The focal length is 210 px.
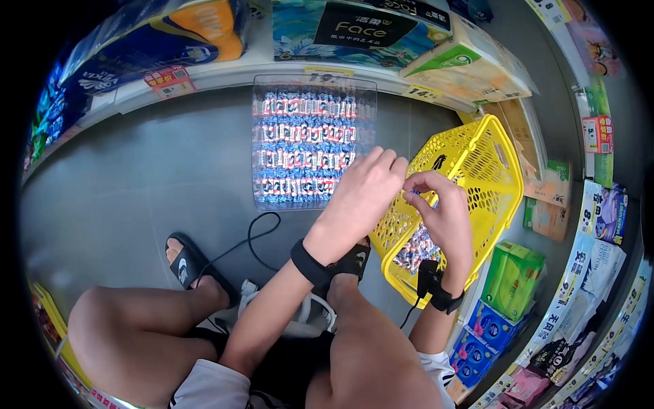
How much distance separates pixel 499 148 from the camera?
0.52m

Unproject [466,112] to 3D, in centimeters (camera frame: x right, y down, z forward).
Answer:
(37.2, -29.4, 47.7)

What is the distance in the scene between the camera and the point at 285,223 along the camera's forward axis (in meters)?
0.54

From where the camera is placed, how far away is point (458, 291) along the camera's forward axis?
0.26 metres

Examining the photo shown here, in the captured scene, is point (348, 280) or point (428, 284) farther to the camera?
point (348, 280)

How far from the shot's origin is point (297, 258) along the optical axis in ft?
0.83

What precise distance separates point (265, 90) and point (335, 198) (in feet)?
1.14

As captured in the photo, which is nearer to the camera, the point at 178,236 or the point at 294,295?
the point at 294,295

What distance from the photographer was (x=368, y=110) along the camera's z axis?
0.50 m

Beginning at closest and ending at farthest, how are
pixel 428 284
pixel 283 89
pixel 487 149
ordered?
pixel 428 284 → pixel 283 89 → pixel 487 149

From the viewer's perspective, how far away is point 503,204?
0.49 metres

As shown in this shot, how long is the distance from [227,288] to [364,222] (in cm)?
51.7

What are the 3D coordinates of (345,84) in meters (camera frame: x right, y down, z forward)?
(0.018, -0.323, 0.459)

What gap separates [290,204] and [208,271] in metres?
0.31

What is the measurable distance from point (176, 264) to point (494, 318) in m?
1.14

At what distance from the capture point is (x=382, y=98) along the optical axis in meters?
0.61

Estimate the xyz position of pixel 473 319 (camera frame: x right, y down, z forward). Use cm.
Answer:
(60.5, 47.7, 70.6)

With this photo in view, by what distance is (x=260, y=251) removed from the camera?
1.793 ft

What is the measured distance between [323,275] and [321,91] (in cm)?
41.6

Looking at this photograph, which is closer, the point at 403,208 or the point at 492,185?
the point at 403,208

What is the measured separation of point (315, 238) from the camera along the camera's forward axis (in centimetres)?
24.8

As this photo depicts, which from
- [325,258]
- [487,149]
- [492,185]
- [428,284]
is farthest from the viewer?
[492,185]

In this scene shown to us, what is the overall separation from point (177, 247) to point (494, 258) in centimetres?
105.4
